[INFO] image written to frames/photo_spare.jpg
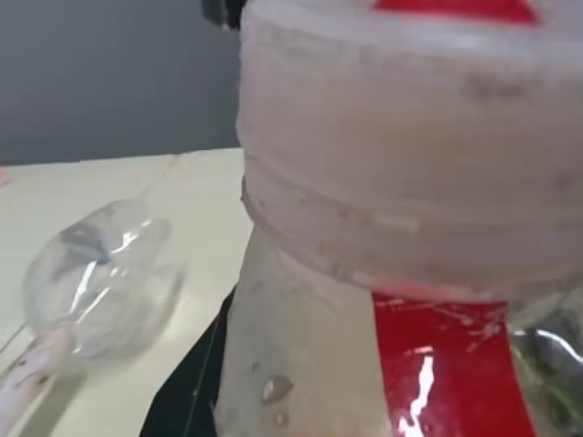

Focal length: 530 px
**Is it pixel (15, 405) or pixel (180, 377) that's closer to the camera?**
Pixel (180, 377).

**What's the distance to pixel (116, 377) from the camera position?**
0.280 meters.

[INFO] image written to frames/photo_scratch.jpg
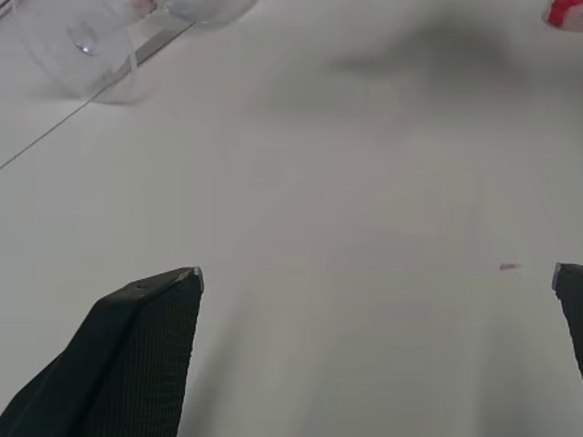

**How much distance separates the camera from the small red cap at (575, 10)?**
0.293 meters.

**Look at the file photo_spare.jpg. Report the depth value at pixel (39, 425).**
0.255 meters.

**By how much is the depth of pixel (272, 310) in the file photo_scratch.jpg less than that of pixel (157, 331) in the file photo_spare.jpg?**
0.140 meters.

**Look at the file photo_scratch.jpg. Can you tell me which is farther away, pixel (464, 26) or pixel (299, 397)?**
Pixel (464, 26).

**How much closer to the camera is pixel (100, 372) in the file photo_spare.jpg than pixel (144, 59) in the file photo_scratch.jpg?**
0.045 meters.

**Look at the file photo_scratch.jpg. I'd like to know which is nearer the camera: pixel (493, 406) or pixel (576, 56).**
Pixel (493, 406).

